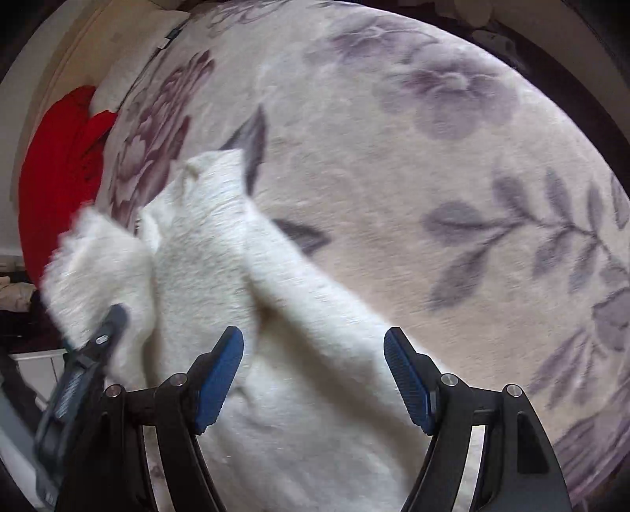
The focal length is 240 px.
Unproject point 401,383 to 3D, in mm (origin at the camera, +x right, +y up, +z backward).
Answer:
(36, -49, -88)

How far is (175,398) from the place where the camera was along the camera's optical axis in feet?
0.20

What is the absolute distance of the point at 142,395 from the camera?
0.200 ft

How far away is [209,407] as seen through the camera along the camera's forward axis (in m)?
0.07

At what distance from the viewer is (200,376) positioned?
0.07 metres

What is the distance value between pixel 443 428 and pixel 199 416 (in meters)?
0.07

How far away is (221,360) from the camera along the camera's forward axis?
85 millimetres

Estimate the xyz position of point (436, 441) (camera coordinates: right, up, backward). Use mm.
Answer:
(32, -46, -45)

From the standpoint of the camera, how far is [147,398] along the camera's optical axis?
0.06 metres

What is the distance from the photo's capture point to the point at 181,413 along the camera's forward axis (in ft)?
0.18

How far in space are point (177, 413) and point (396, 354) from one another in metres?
0.09

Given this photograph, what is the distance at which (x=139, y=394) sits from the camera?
6.1 cm

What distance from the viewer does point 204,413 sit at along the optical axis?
6.2 centimetres

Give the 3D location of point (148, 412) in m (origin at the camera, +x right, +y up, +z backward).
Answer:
(-0.056, -0.049, -0.055)
